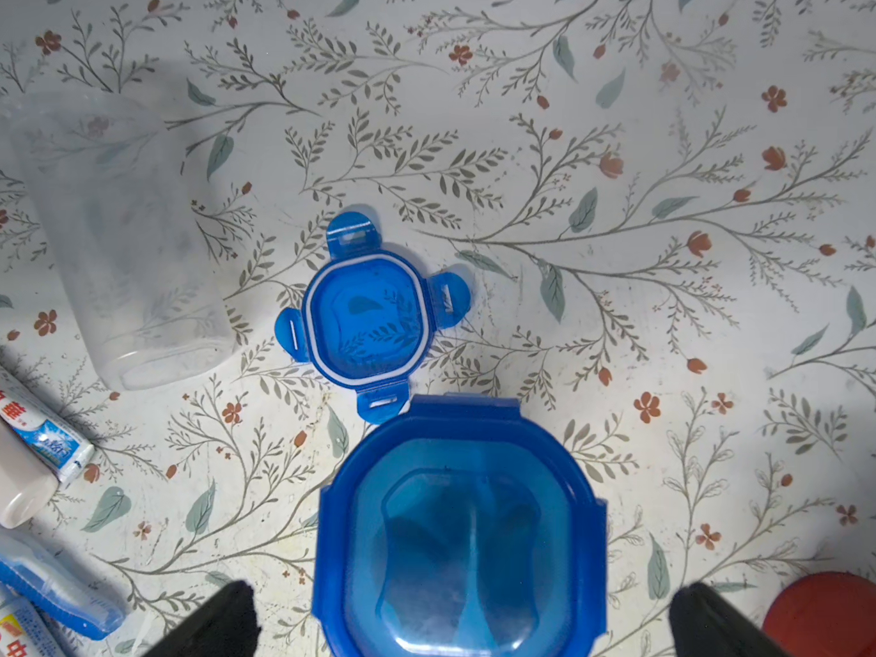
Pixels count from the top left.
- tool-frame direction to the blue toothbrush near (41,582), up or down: down
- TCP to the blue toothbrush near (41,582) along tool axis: 11.2 cm
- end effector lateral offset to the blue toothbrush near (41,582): left by 26.1 cm
